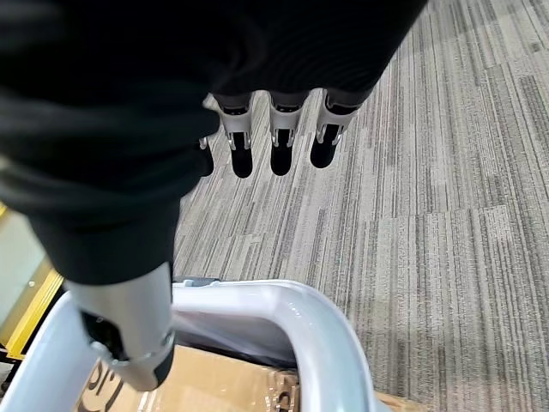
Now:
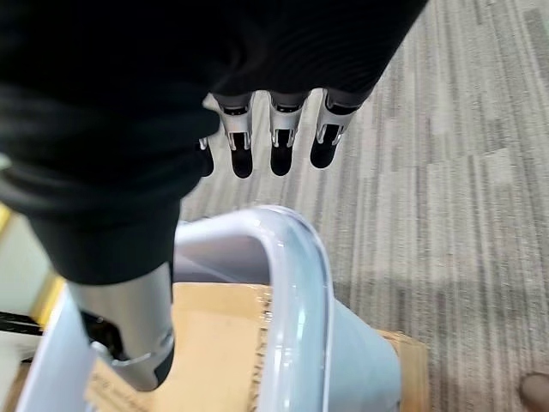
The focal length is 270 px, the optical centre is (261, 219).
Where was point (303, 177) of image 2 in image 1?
[301, 214]
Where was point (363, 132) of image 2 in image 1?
[363, 177]
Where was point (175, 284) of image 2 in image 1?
hidden
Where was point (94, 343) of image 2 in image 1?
on the gripper
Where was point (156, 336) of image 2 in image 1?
on the gripper
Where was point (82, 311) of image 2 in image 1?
on the gripper
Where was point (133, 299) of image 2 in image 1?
on the gripper
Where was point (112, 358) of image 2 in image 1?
on the gripper
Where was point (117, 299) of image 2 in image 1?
on the gripper
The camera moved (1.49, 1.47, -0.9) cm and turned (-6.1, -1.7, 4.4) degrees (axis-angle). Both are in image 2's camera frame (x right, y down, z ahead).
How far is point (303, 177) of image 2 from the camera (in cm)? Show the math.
In image 1: (301, 214)
Lens distortion: small
Corrected for the turn = (301, 214) rotated by (6.1, 1.7, -4.4) degrees = (308, 182)
Shift in x = 308 − 303 = 5 px, too small to triangulate
Estimated depth ≈ 74.5 cm
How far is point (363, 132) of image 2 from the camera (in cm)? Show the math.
In image 1: (363, 177)
Lens distortion: small
Corrected for the turn = (363, 177) rotated by (6.1, 1.7, -4.4) degrees = (370, 138)
Shift in x = 370 − 363 = 7 px, too small to triangulate
Estimated depth ≈ 68.0 cm
